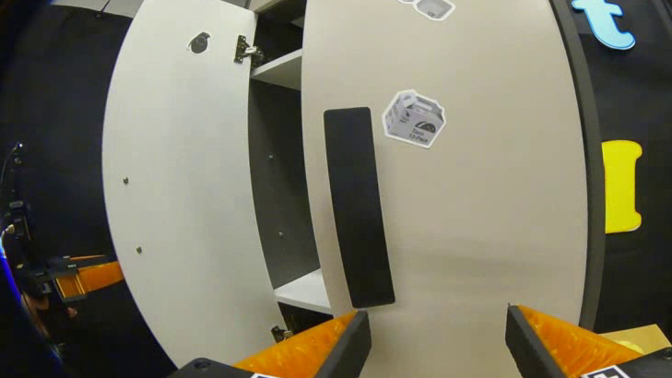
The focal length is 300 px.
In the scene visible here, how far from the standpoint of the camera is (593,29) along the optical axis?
539mm

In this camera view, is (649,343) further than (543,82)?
Yes

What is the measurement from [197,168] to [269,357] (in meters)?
0.366

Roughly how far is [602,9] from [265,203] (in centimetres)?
121.5

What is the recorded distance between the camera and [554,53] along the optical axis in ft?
0.605

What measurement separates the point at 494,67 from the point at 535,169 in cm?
11.1

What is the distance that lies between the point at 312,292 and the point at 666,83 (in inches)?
46.63

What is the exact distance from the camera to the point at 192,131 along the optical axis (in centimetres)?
39.6

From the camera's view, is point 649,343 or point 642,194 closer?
point 649,343

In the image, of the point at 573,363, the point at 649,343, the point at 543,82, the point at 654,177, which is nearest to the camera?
the point at 573,363

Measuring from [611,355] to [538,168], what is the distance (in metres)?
0.196

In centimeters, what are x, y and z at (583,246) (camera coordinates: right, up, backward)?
(21.5, -6.3, -18.9)

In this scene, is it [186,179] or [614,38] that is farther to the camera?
[614,38]

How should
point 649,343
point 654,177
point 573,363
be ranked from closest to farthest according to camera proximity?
1. point 573,363
2. point 649,343
3. point 654,177

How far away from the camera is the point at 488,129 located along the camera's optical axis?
0.726ft

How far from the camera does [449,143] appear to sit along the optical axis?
23.7cm

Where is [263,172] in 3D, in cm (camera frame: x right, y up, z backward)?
(-13.2, 3.1, -51.6)

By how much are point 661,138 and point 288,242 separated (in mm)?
1066

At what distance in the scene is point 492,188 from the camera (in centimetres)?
22.5

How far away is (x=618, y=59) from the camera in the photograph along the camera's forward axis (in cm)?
50.3

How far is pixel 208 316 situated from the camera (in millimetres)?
380

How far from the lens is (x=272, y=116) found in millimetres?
539

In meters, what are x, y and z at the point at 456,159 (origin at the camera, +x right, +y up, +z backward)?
(0.103, 0.030, -0.236)
